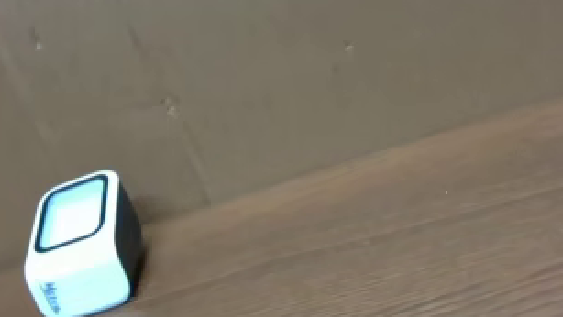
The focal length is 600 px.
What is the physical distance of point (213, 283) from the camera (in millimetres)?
511

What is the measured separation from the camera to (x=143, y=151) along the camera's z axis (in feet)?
2.144

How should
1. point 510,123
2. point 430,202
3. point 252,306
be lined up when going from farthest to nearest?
point 510,123
point 430,202
point 252,306

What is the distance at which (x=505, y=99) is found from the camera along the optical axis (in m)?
0.617

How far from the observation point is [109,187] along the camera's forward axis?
56.8cm

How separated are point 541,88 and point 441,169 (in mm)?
150

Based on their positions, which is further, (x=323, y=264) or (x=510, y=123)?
(x=510, y=123)

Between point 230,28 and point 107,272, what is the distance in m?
0.264

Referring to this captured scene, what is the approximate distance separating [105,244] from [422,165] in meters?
0.304

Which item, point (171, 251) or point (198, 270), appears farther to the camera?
point (171, 251)

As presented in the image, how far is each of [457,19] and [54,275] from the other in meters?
0.448

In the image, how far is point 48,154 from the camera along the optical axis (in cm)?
66.0

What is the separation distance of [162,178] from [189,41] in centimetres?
15.9

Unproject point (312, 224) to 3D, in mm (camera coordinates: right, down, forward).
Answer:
(28, 61, 548)

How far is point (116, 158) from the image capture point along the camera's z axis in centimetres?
65.8

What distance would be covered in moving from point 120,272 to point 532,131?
40.2cm

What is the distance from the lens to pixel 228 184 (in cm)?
66.5

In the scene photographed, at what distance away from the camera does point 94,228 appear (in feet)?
1.742

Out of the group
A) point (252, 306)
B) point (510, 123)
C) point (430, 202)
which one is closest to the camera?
point (252, 306)

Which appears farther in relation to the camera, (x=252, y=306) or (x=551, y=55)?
(x=551, y=55)

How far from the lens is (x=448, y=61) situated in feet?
1.982

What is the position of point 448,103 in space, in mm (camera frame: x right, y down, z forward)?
(171, -56, 620)

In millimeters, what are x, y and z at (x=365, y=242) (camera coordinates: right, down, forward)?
(69, 70, 488)
